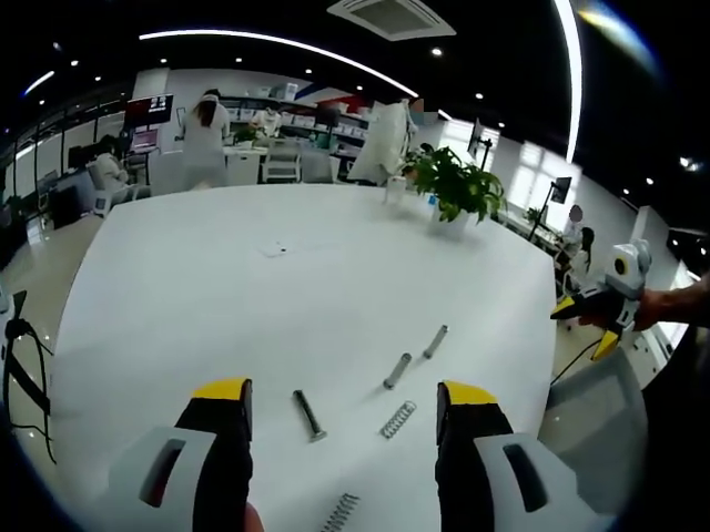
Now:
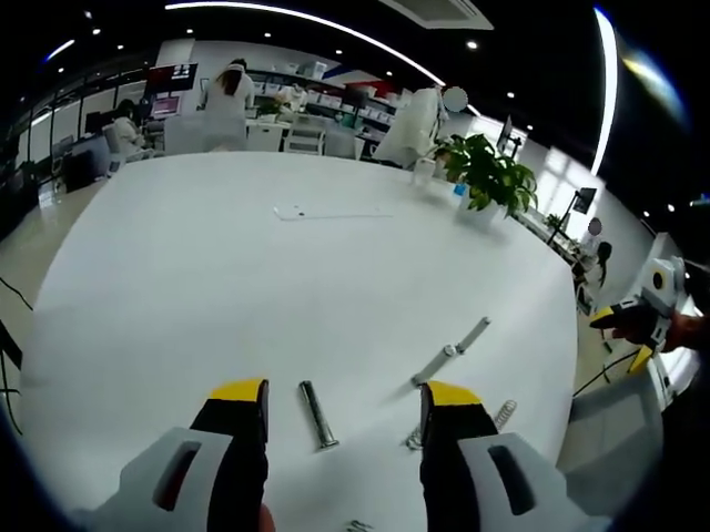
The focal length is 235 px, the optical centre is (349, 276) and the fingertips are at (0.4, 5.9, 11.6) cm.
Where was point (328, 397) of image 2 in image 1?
[318, 399]
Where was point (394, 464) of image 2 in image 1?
[374, 448]
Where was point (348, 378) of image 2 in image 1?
[332, 385]
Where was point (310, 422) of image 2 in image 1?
[303, 420]
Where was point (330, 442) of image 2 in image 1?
[319, 433]
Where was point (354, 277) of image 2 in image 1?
[333, 302]
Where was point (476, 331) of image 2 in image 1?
[439, 338]
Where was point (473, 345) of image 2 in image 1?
[438, 350]
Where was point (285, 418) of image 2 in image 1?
[284, 418]
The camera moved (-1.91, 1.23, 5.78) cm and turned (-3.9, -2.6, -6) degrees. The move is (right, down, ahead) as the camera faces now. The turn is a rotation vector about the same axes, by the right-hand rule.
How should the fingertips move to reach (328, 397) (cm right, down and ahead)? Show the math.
Same point in image 1: (318, 399)
Lens distortion: too large to triangulate
Estimated depth ≈ 17.7 cm
Right of the camera ≈ -1.7 cm
Down from the camera ≈ 10.0 cm
Offset = (right, down, depth) - fingertips = (-1.7, 10.0, 17.7) - (0.4, 5.9, 11.6) = (-2.1, 4.1, 6.1) cm
Between the fingers? no
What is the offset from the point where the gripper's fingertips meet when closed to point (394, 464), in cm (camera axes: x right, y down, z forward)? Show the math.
Same point in image 1: (374, 448)
Lens distortion: too large to triangulate
Estimated depth ≈ 13.9 cm
Right of the camera ≈ 3.6 cm
Down from the camera ≈ 14.9 cm
Offset = (right, down, depth) - fingertips = (3.6, 14.9, 13.9) - (0.4, 5.9, 11.6) = (3.2, 9.0, 2.3) cm
Between the fingers? no
